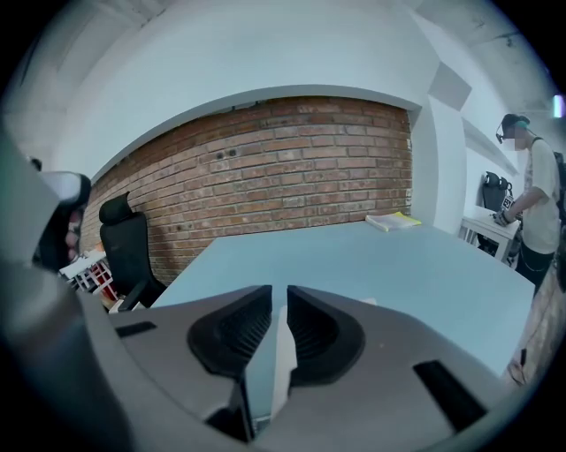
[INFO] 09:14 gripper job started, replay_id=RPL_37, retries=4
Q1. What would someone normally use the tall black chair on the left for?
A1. It's normally used for sitting, such as while working at a desk.

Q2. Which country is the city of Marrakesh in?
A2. Morocco

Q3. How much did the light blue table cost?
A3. The photo doesn't show a price, so I can't tell what the table cost.

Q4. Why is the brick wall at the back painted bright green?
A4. It isn't green; the bricks are reddish-brown.

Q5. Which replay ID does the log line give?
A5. RPL_37

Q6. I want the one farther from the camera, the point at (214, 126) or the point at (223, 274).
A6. point at (214, 126)

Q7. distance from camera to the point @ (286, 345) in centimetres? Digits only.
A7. 19.4

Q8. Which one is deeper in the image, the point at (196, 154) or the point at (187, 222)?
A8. point at (187, 222)

